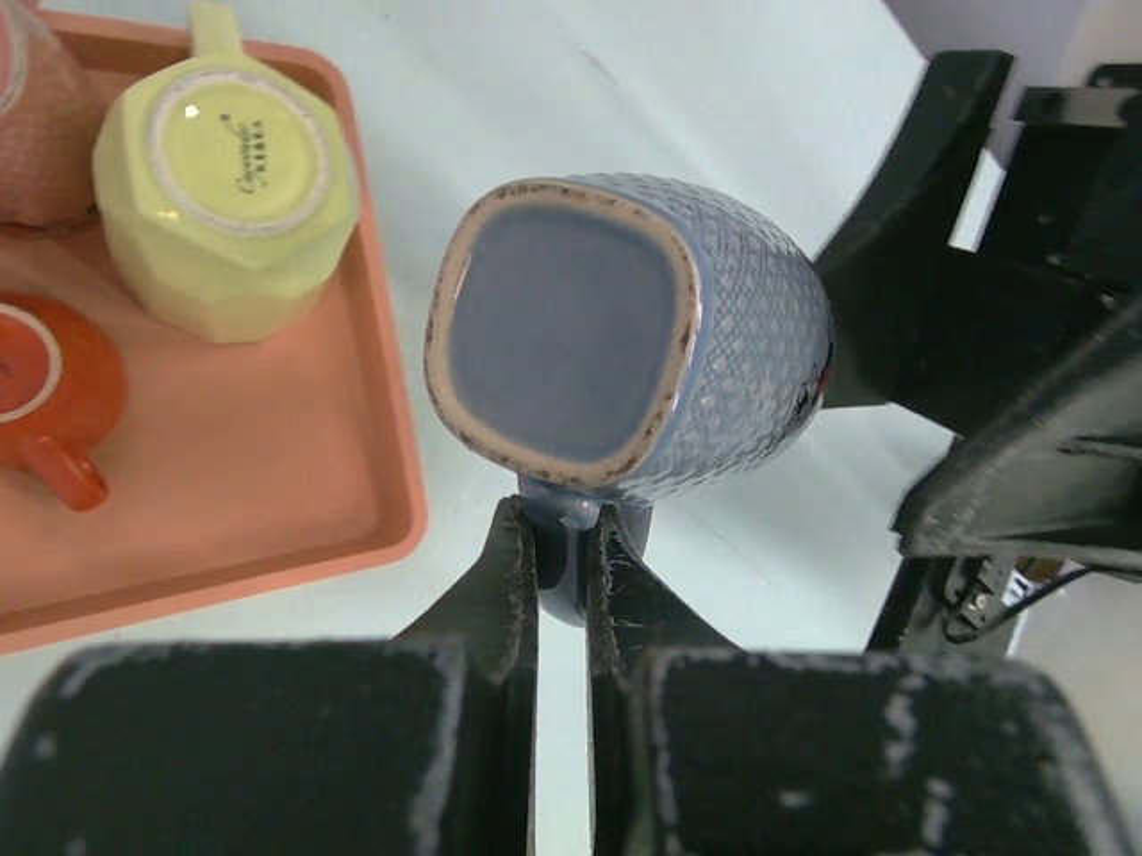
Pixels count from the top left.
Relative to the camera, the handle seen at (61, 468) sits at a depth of 9.4 in.
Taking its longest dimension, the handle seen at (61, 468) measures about 1.3 in.
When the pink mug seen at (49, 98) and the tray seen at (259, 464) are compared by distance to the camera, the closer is the pink mug.
